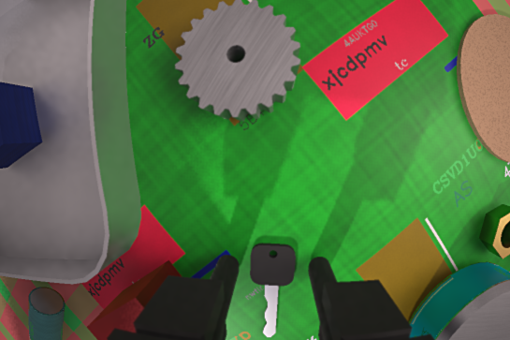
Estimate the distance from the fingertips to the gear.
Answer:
8.7cm
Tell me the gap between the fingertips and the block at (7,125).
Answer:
15.8cm
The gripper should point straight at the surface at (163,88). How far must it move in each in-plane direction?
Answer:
Left: 5.3cm, up: 8.6cm
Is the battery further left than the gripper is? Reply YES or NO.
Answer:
YES
